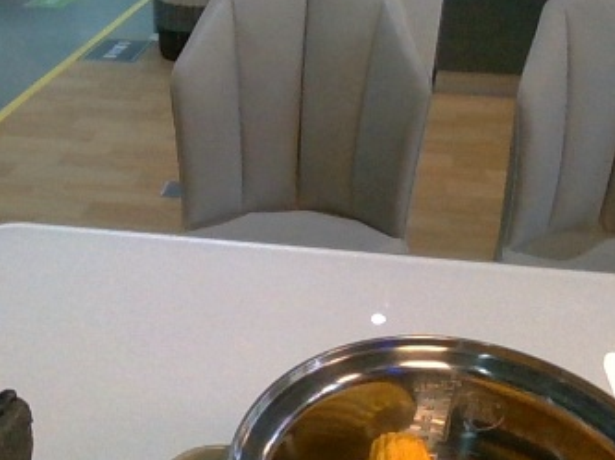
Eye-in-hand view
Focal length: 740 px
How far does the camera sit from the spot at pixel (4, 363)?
64.8 cm
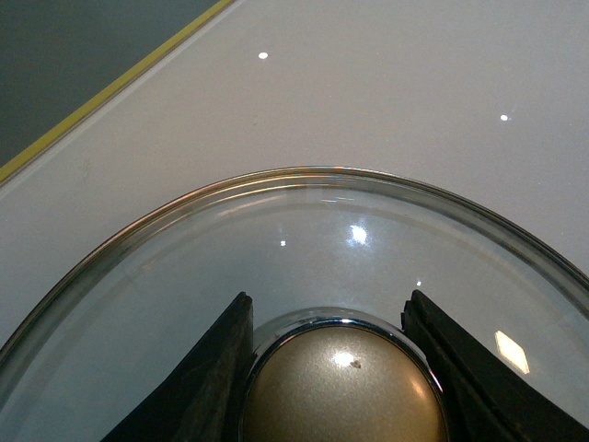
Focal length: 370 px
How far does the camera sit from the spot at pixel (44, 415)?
14.2 cm
